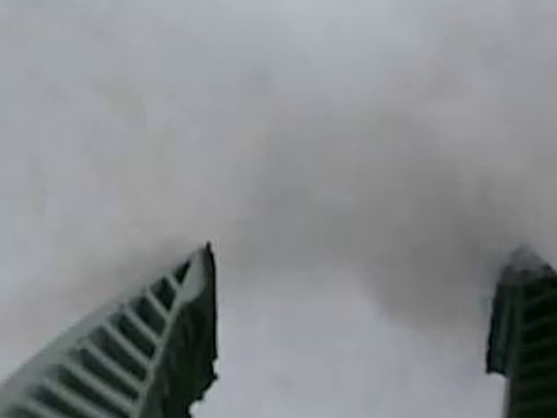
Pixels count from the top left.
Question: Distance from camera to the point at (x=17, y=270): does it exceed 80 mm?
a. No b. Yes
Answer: b

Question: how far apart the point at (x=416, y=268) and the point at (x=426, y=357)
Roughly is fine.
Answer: 15 mm

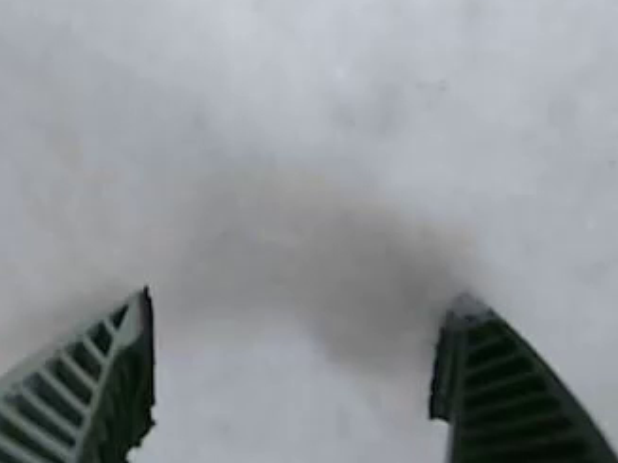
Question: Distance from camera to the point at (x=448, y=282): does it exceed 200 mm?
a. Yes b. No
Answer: b

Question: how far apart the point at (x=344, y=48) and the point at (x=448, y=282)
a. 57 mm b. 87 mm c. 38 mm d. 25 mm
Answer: c

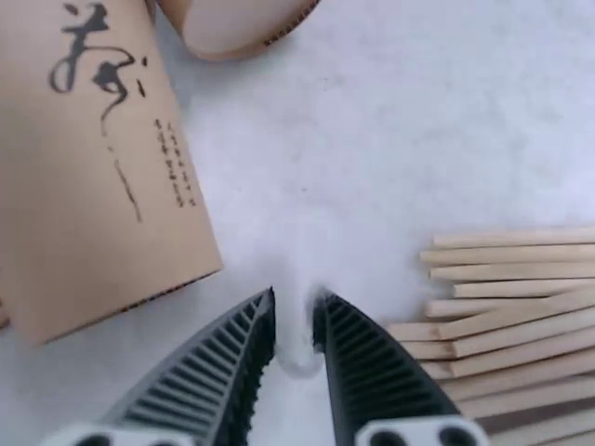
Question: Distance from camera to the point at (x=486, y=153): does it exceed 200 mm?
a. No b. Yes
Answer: a

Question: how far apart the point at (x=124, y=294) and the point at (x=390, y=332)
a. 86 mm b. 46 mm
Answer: a

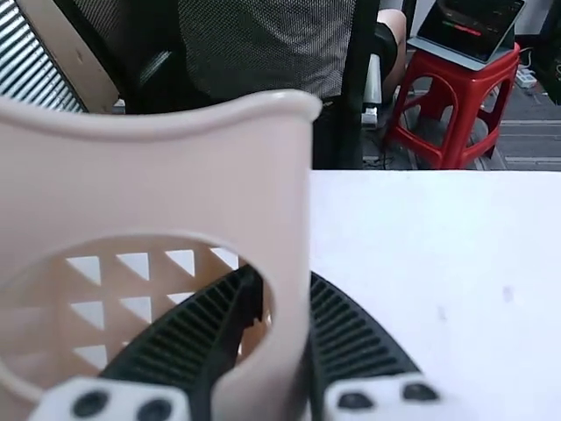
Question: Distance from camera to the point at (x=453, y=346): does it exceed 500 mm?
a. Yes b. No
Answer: b

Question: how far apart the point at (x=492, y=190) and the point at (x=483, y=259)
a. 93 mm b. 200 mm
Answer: a

